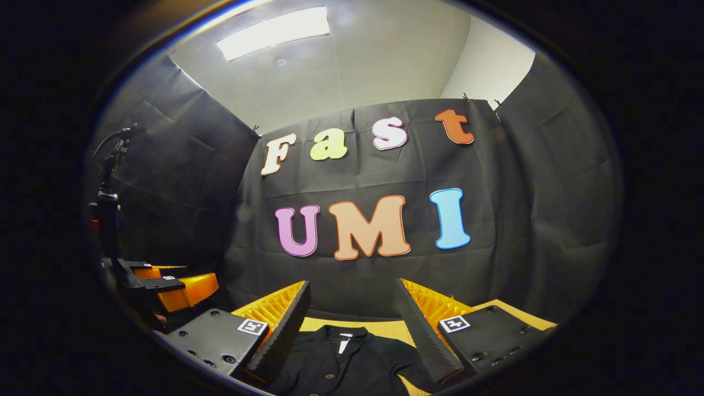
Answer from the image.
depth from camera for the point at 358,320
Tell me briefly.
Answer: It's roughly 0.742 meters from the lens.
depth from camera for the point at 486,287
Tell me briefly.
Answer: It's roughly 0.587 meters from the lens.
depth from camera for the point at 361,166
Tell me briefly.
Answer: It's roughly 0.900 meters from the lens.
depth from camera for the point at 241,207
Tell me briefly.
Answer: It's roughly 1.075 meters from the lens.
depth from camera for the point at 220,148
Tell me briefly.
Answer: It's roughly 0.845 meters from the lens.
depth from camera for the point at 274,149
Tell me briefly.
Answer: It's roughly 1.110 meters from the lens.
